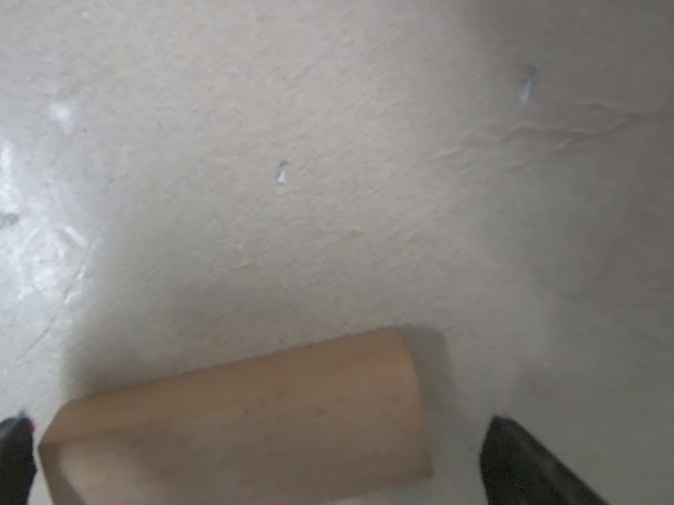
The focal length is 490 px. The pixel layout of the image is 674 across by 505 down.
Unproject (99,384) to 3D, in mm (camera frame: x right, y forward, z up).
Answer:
(-53, 107, -27)

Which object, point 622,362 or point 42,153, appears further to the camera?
point 622,362

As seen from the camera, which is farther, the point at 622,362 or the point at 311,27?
the point at 622,362

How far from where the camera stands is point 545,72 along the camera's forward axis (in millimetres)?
104

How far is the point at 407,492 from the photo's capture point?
4.98 inches

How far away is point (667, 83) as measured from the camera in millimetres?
109

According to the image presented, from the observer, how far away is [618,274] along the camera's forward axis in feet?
0.392

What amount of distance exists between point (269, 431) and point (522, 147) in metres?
0.075

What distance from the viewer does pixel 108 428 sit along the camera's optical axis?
0.097m

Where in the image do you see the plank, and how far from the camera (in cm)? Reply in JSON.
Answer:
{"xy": [237, 441], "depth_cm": 10.1}

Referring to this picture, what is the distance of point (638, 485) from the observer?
0.135 meters

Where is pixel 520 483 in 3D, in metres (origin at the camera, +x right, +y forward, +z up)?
(0.030, 0.096, -0.036)

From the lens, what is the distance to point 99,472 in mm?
98

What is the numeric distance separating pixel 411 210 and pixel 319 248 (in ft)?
0.068

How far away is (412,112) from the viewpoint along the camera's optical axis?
10.2cm

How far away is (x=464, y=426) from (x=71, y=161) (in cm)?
10.3

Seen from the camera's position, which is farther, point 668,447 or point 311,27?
point 668,447

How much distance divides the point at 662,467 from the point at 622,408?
0.058ft
